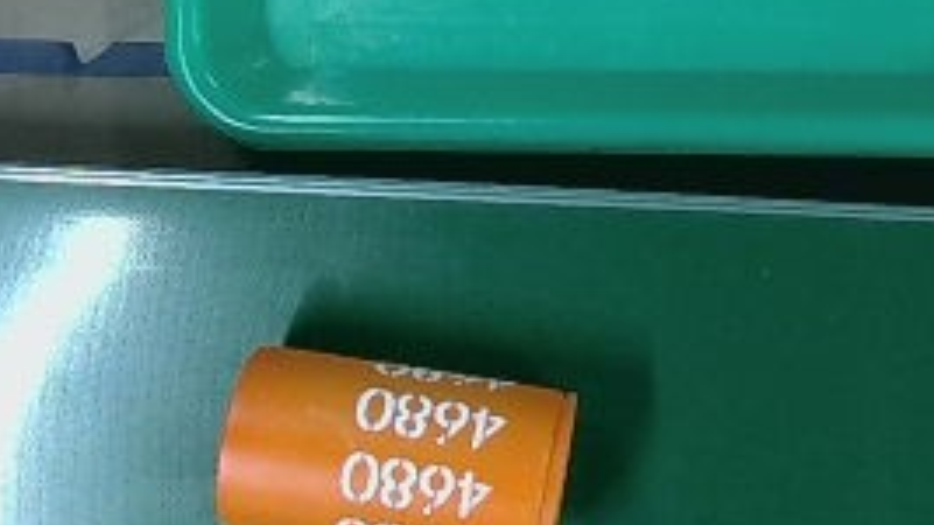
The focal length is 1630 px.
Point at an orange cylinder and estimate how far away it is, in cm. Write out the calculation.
Position in the image: (386, 460)
Edges: (226, 432), (560, 488)
Span in pixels = sqrt((560 - 226)^2 + (488 - 432)^2) = 339 px
Actual span: about 8.1 cm
Distance from the camera = focal length * actual span / span in pixels = 1630 * 8.1 / 339 = 38.9 cm
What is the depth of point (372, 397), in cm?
39.2
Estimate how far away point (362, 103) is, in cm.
45.4
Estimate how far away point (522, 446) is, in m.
0.390
